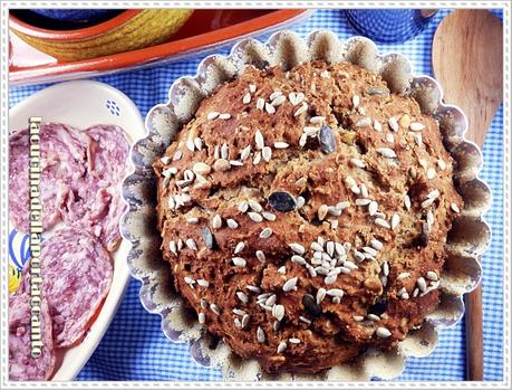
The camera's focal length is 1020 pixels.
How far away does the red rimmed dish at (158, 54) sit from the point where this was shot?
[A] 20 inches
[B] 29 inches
B
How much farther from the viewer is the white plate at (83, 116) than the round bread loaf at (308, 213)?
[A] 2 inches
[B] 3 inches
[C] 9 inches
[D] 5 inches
D
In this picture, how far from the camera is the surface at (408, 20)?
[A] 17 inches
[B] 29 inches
B
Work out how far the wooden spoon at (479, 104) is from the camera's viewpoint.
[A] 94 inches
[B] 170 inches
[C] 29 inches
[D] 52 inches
C
